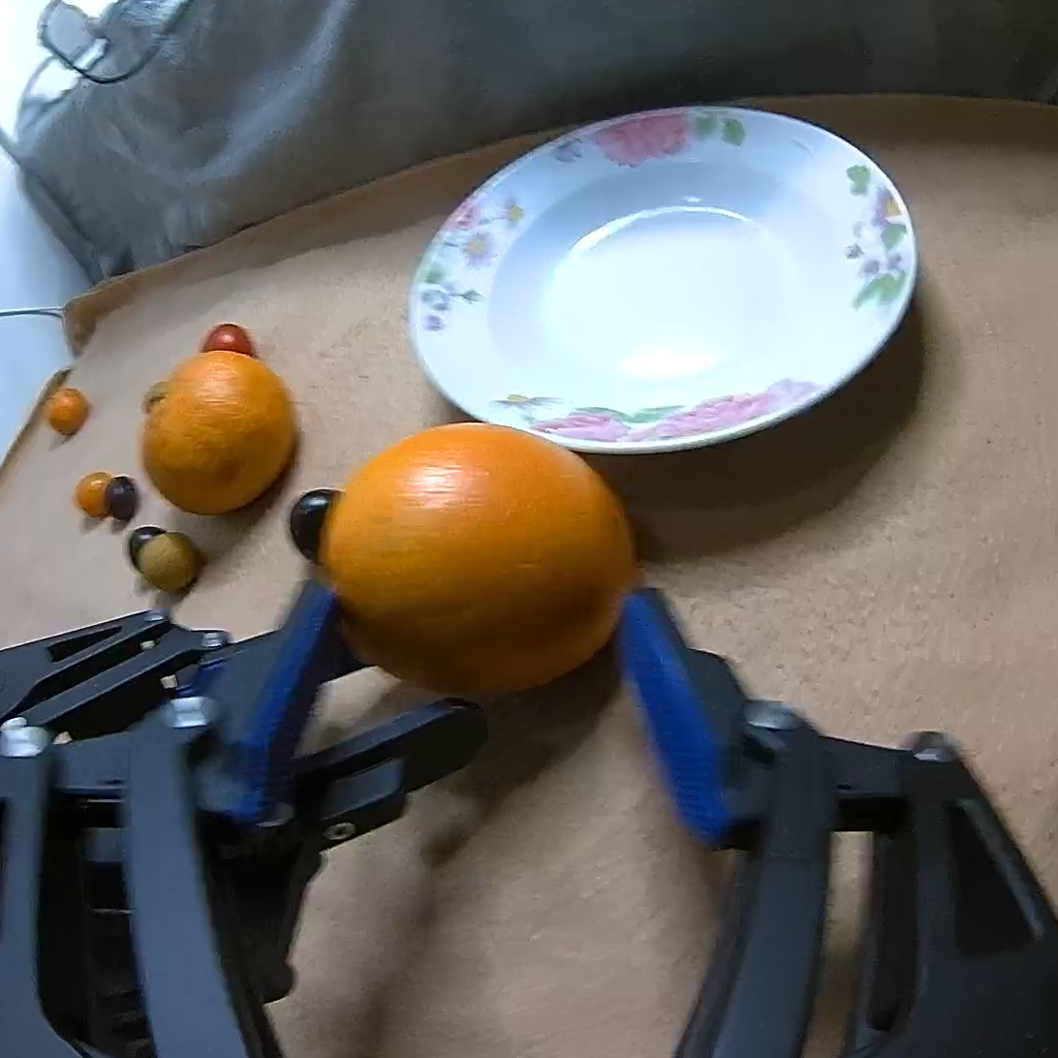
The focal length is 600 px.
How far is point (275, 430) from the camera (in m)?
0.230
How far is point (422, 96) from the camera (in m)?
0.262
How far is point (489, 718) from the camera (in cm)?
15.0
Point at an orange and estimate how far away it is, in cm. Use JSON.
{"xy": [478, 561], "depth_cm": 11.0}
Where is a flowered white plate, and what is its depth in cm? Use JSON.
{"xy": [671, 277], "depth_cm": 20.6}
